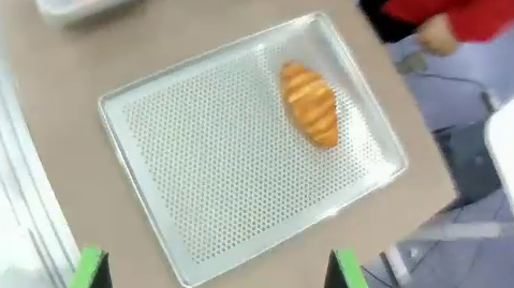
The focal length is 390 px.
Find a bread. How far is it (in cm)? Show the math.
Pixel: (309, 97)
Edges: (306, 68), (312, 142)
Apparent span = √((312 - 306)² + (142 - 68)²) = 74 px
Real span ≈ 11.2 cm
Distance = focal length × real span / apparent span = 390 × 11.2 / 74 = 59.0 cm
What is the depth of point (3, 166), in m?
0.66
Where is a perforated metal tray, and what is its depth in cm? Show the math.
Pixel: (229, 180)
Edges: (211, 53), (299, 232)
Apparent span = √((299 - 211)² + (232 - 53)²) = 199 px
Real span ≈ 30.3 cm
Distance = focal length × real span / apparent span = 390 × 30.3 / 199 = 59.4 cm
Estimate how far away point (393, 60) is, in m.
1.67
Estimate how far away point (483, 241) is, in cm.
151.7
